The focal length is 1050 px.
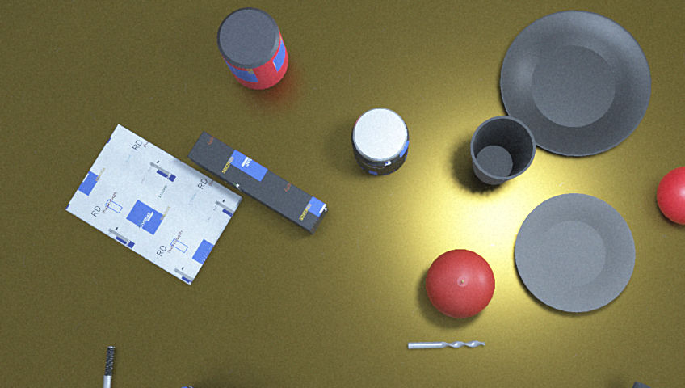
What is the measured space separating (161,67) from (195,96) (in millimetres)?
58

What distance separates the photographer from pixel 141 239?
50.81 inches

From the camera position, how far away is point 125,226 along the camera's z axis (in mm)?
1294

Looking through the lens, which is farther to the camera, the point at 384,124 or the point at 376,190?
the point at 376,190

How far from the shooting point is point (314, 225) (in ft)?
4.12

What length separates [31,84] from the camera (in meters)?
1.34

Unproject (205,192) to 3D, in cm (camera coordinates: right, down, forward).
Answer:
(-16.9, -0.2, 129.5)

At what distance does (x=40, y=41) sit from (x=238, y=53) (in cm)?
29.8

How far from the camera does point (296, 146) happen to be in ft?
4.30

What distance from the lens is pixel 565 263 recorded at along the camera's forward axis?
1.27 m

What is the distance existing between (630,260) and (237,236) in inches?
18.79

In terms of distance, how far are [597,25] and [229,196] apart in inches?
19.76

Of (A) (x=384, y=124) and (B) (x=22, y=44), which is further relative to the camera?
(B) (x=22, y=44)

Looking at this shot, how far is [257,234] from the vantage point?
129.8 centimetres

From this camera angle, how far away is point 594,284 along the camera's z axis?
4.143 ft

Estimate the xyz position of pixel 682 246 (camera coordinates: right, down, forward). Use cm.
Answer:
(41.3, 6.3, 127.1)
